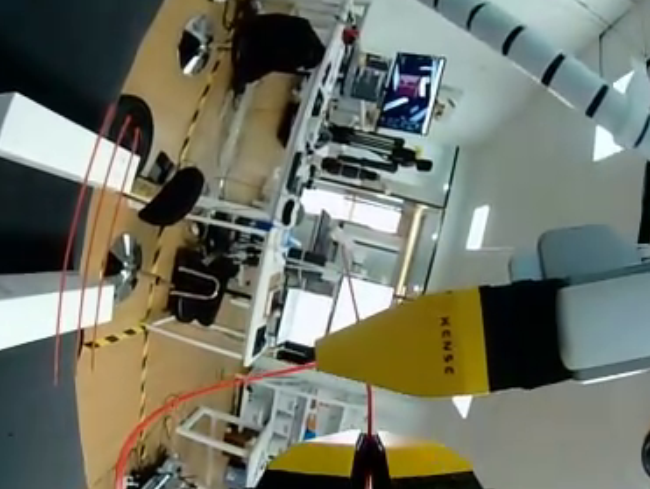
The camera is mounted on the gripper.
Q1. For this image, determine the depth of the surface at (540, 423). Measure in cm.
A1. Approximately 191.3 centimeters.

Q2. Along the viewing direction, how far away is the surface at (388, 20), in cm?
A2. Estimated at 299.6 centimeters.

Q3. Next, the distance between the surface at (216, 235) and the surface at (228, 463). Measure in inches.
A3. I'd say 140.4 inches.

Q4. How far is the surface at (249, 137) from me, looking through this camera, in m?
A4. Roughly 3.248 meters from the viewpoint.

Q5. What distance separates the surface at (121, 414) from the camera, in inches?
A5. 75.1 inches.

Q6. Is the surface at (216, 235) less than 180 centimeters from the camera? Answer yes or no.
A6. No.

